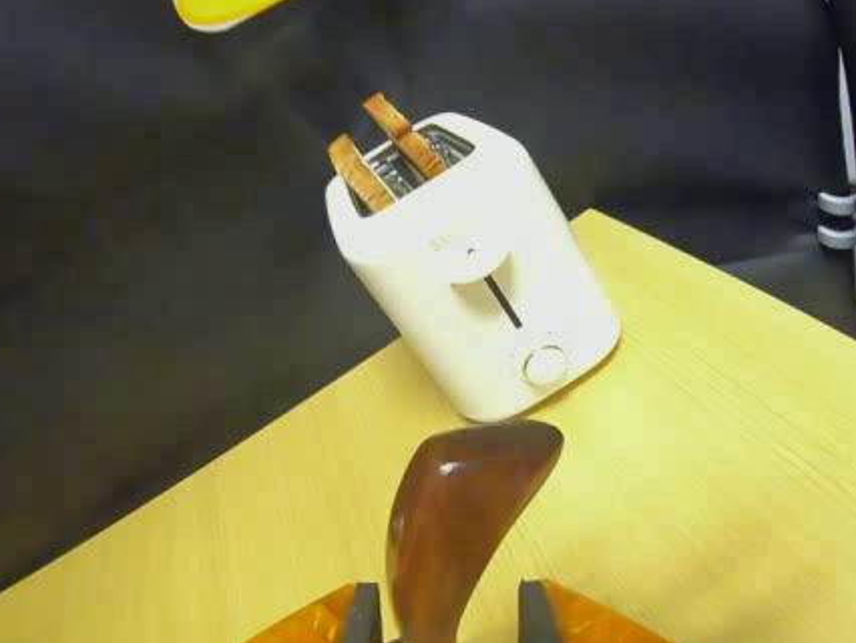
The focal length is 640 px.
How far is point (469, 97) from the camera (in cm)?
52.7
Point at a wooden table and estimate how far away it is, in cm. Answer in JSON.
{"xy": [840, 541], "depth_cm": 23.7}
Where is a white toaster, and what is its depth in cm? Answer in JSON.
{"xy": [475, 268], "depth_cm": 36.0}
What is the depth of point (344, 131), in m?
0.501
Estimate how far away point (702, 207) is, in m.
0.585
